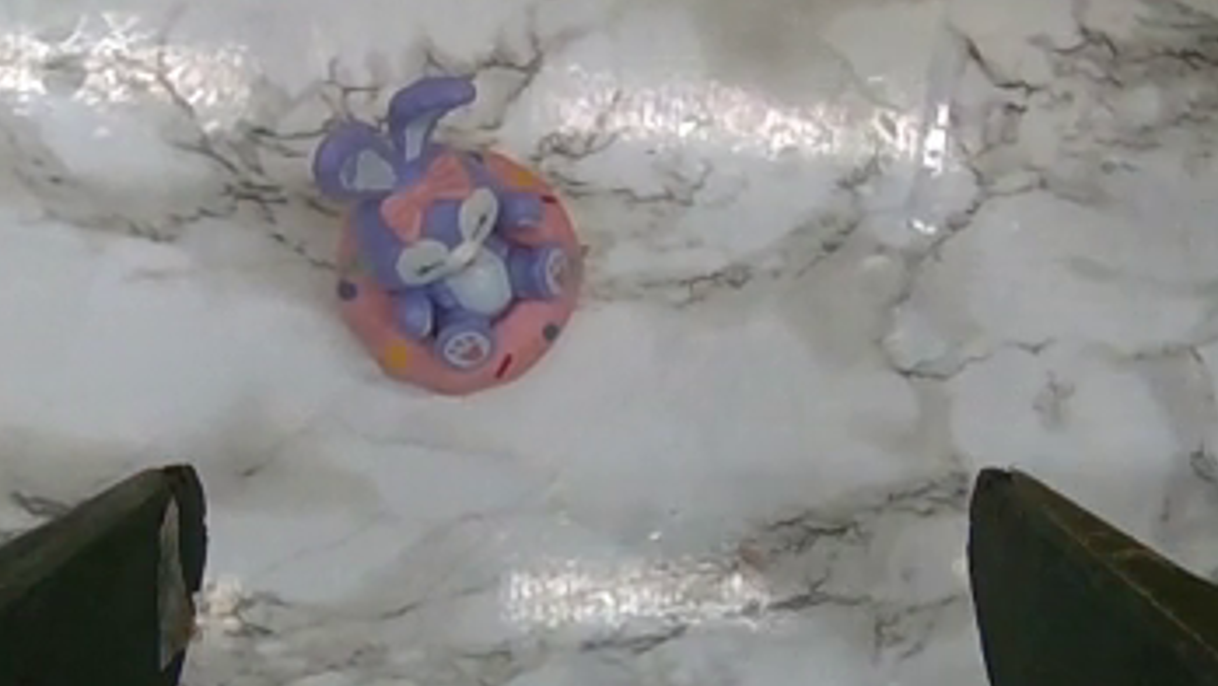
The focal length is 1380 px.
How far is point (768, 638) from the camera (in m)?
0.395
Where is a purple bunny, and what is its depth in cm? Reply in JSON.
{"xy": [446, 239], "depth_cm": 31.4}
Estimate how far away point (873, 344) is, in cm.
39.9
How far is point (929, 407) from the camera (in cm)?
40.6
